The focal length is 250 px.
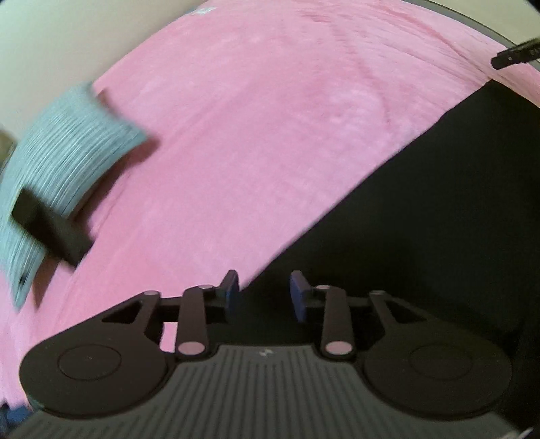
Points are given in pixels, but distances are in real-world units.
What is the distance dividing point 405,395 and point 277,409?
30 mm

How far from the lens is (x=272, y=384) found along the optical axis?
0.05 m

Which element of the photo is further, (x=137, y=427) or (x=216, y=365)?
(x=216, y=365)

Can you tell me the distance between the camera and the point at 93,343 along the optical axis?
0.186 feet

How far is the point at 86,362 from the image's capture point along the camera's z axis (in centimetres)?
4.8

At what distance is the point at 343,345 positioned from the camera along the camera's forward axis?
0.219 feet

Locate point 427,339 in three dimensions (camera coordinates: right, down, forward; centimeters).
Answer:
(4.7, 3.4, 6.2)

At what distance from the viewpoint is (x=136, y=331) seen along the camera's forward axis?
2.68 inches

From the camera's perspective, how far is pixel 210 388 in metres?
0.05

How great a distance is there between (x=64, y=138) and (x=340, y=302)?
0.42 metres

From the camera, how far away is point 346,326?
0.251 ft

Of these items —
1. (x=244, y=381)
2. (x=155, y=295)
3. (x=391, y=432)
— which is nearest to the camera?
(x=391, y=432)

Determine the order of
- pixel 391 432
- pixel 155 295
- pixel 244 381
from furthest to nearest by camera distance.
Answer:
pixel 155 295, pixel 244 381, pixel 391 432

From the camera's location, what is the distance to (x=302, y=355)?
0.211 feet

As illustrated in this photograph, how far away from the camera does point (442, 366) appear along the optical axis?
5.0 cm

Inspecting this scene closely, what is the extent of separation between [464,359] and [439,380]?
0.044 feet

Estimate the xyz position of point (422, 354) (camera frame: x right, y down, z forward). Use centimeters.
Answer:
(4.2, 3.6, 5.7)

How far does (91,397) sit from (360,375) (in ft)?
0.22

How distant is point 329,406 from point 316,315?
2.26 inches

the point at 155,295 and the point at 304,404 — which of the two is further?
the point at 155,295

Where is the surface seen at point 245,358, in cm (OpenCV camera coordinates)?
(-0.7, 3.5, 6.3)
